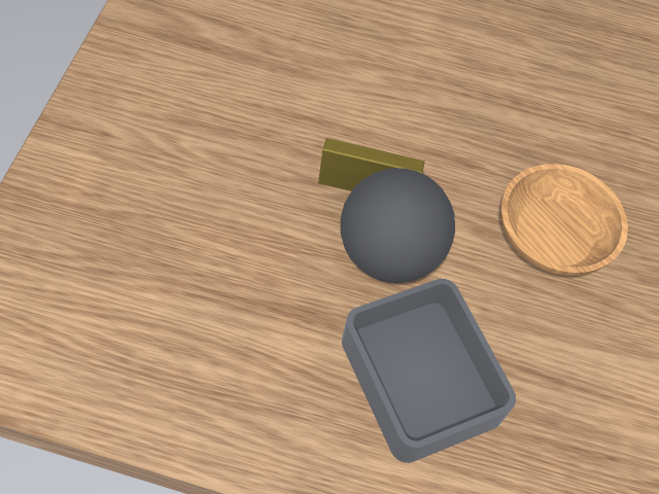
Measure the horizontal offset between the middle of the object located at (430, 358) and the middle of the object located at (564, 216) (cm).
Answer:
13 cm
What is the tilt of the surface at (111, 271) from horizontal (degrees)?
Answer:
0 deg
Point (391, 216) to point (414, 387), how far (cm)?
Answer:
10 cm
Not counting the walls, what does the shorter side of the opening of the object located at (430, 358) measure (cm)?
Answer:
6 cm
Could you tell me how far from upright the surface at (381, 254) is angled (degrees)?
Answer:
24 deg
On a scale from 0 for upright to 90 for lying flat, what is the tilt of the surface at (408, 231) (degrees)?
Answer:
54 deg
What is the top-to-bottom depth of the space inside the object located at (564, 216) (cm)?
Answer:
2 cm
